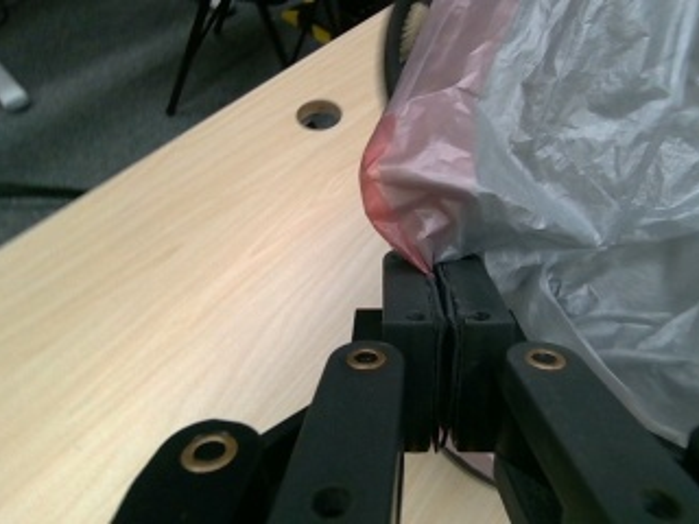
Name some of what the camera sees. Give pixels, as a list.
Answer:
- bag (628,164)

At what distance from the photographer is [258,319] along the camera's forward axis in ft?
1.29

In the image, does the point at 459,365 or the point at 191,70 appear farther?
the point at 191,70

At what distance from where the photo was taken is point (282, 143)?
0.50 metres

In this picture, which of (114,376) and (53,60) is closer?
(114,376)

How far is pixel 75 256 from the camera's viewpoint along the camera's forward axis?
17.19 inches

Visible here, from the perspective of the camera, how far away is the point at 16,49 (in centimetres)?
166.0

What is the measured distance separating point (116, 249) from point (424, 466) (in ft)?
1.05

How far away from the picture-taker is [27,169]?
1.37 meters

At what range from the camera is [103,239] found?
17.56 inches

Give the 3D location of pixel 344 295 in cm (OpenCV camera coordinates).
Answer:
(-0.4, 2.9, 40.2)

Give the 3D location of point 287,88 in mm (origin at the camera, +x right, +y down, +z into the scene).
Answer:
(-70, -199, 551)

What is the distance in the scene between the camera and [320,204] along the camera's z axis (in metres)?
0.46

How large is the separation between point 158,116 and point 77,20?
636 mm

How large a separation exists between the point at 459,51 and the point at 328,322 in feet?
0.96

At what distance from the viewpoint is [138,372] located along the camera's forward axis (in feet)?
1.23

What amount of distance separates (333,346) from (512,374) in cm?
31.5

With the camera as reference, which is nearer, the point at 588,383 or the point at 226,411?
the point at 588,383
